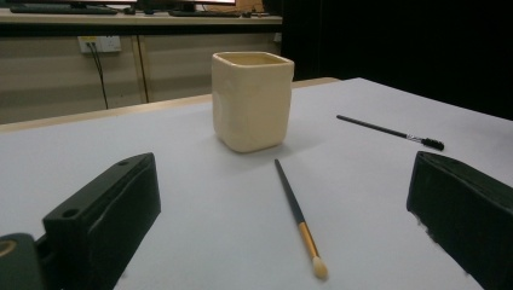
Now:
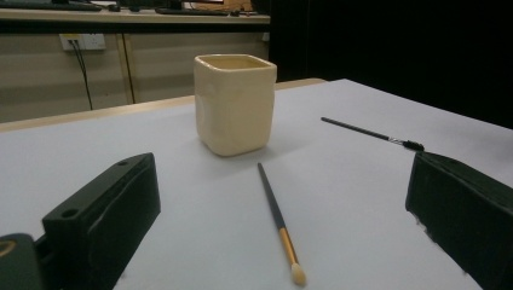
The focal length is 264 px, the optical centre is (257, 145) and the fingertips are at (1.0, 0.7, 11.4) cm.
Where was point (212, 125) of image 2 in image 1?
[229, 121]
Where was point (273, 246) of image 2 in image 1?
[292, 241]
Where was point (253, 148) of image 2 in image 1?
[270, 144]
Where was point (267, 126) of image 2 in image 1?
[284, 122]
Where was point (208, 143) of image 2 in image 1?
[225, 139]
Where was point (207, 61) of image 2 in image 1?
[225, 57]
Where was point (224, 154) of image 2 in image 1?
[241, 150]
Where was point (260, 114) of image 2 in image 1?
[278, 110]
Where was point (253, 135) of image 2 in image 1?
[270, 132]
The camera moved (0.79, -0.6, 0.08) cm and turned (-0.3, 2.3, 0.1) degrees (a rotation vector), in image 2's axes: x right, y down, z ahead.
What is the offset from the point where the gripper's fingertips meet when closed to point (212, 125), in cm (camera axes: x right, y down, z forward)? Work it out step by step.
In image 1: (229, 121)
Lens distortion: small
Corrected for the turn = (229, 121) rotated by (0.3, -2.3, -0.1) degrees = (218, 120)
Shift in x = 218 - 212 = 6 px, too small to triangulate
Depth: about 30.7 cm
Right of the camera = (x - centre x) * depth / focal length = (212 - 257) * 30.7 / 264 = -5.2 cm
Down from the camera = (y - centre y) * depth / focal length = (125 - 145) * 30.7 / 264 = -2.3 cm
Offset = (right, down, depth) - fingertips = (-5.2, -2.3, 30.7) - (1.0, 0.7, 11.4) = (-6.2, -3.0, 19.3) cm
Between the fingers? no
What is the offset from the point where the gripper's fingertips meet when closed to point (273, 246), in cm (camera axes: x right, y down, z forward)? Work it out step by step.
In image 1: (292, 241)
Lens distortion: small
Corrected for the turn = (292, 241) rotated by (0.3, -2.3, -0.1) degrees = (281, 239)
Shift in x = 281 - 273 = 8 px, too small to triangulate
Depth: about 21.6 cm
Right of the camera = (x - centre x) * depth / focal length = (273 - 257) * 21.6 / 264 = 1.3 cm
Down from the camera = (y - centre y) * depth / focal length = (246 - 145) * 21.6 / 264 = 8.3 cm
Offset = (right, down, depth) - fingertips = (1.3, 8.3, 21.6) - (1.0, 0.7, 11.4) = (0.3, 7.6, 10.2) cm
Between the fingers? no
